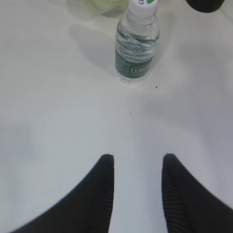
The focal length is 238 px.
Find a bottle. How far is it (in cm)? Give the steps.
Location: (136, 46)
Opposite edges: (115, 39), (157, 39)
Size in pixels = 157 − 115 = 42 px
Physical size ≈ 5.7 cm
Depth = focal length × physical size / size in pixels = 238 × 5.7 / 42 = 32.3 cm
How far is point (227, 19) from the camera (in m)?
0.47
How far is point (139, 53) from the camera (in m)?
0.33
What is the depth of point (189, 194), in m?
0.08
